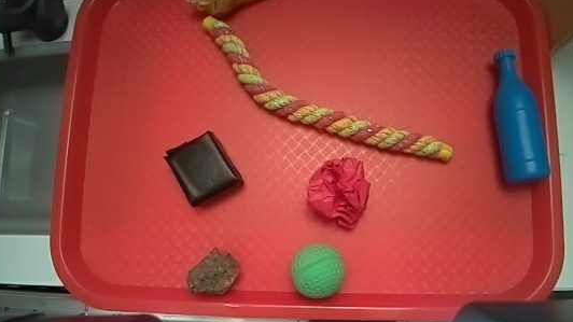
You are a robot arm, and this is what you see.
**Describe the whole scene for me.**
Several small objects are spread out on a tray with a textured surface, seen from above. They include a twisted multicoloured rope, a bottle, a dark folded item, a crumpled wad, a rough brown lump and a round ball. Parts of a grey surface and other equipment show around the tray's edges.

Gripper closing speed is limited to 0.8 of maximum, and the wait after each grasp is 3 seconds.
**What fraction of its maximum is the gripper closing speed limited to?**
The gripper closing speed is limited to 0.8 of its maximum.

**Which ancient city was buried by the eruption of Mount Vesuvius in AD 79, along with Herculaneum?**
Pompeii

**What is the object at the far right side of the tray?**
A blue bottle

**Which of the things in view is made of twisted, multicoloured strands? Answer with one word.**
Rope

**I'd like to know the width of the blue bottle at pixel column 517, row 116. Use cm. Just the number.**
3.4

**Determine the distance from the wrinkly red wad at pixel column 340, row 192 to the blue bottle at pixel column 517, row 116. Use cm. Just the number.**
15.3

